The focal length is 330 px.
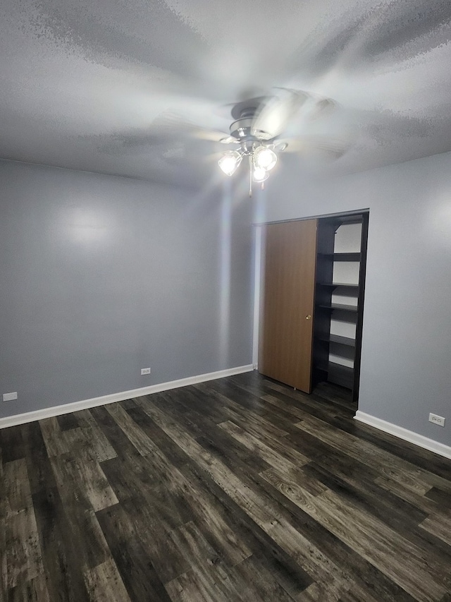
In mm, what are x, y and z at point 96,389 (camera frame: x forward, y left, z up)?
(3678, 1446, -993)

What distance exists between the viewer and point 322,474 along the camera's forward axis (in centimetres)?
253

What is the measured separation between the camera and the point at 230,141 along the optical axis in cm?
229

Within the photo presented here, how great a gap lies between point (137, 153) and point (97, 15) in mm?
1585

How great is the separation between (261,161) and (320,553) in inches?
90.2

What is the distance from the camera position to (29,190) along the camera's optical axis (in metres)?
3.15

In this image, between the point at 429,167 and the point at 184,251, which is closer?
the point at 429,167

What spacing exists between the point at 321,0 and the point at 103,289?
3129 millimetres

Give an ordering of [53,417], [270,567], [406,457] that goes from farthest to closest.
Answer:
1. [53,417]
2. [406,457]
3. [270,567]

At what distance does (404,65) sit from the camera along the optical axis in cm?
149

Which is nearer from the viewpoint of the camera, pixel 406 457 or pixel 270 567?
pixel 270 567

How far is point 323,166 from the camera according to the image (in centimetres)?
307

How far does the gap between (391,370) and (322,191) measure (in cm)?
202

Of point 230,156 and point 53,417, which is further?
point 53,417

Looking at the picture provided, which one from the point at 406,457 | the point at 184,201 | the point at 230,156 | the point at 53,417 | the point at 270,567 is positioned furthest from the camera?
the point at 184,201

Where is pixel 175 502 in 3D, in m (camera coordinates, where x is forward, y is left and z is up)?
(2.22, 0.34, -1.36)

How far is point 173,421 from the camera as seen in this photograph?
334 centimetres

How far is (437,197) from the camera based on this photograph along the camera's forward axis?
2.76m

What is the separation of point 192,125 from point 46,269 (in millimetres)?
2096

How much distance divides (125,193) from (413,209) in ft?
9.52

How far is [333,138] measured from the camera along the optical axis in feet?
7.77

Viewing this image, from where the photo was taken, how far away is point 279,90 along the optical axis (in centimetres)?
170

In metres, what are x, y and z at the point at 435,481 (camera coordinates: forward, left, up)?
(2.48, -1.58, -1.36)
